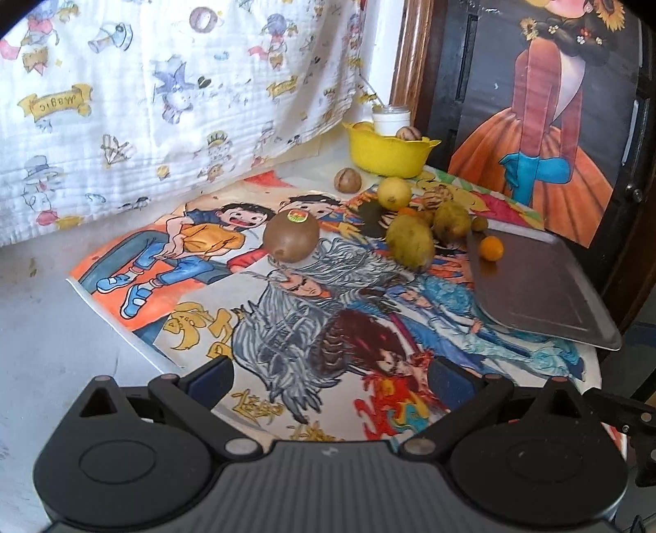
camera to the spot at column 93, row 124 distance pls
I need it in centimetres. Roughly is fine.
18 cm, roughly.
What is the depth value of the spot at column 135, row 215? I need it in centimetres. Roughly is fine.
29 cm from the camera.
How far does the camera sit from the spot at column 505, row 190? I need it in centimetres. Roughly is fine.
It's roughly 85 cm from the lens.
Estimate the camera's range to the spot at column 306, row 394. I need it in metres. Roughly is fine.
I'd say 0.17 m.
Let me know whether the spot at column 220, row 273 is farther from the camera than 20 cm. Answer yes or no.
Yes.
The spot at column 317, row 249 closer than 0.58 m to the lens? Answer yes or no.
Yes.
